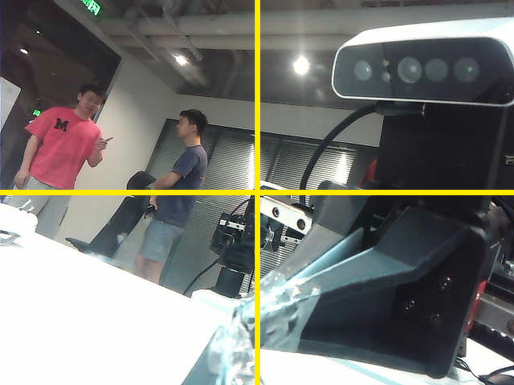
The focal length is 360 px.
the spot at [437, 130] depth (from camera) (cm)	16.2
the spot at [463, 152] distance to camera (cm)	15.6
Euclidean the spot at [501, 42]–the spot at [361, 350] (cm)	11.9
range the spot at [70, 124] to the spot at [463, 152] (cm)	267.6
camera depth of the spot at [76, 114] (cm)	244.4
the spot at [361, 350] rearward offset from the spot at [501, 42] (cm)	2.4
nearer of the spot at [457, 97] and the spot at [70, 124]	spot at [457, 97]
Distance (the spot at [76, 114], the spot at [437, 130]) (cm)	267.8
